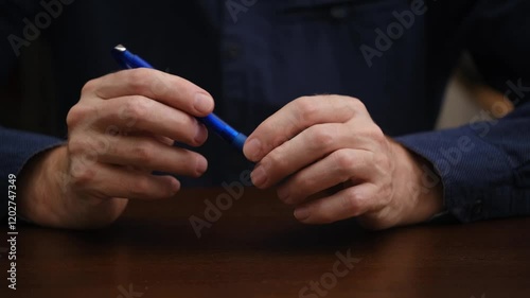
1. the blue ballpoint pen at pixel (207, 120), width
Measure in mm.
11 mm
